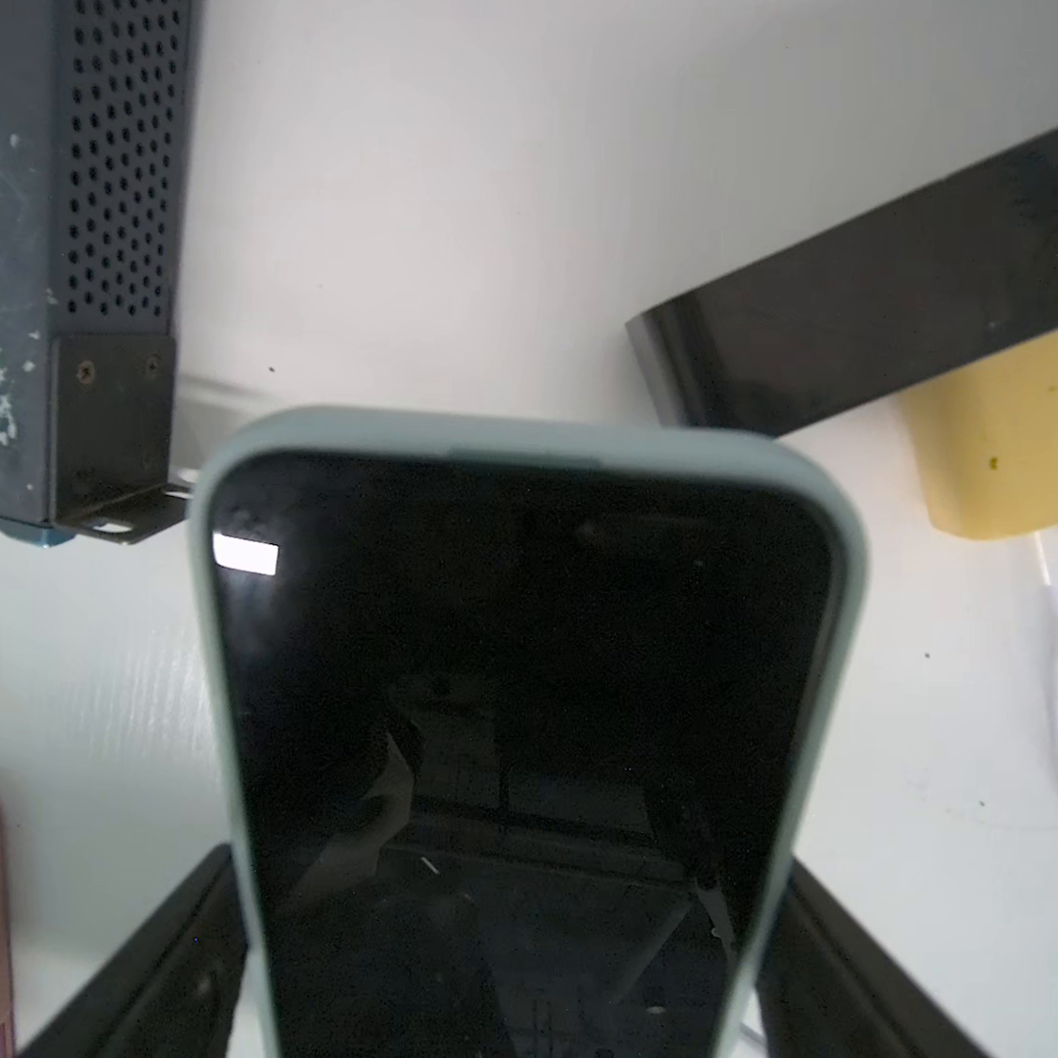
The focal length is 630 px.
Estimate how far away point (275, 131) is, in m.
0.167
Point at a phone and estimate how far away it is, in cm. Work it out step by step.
Location: (513, 779)
Opposite edges: (223, 749), (815, 749)
Size in the image = 815 - 223 = 592 px
Physical size ≈ 7.5 cm
Depth = focal length · physical size / size in the image = 630 · 7.5 / 592 = 8.0 cm
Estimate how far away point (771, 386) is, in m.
0.120
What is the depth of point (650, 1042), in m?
0.097
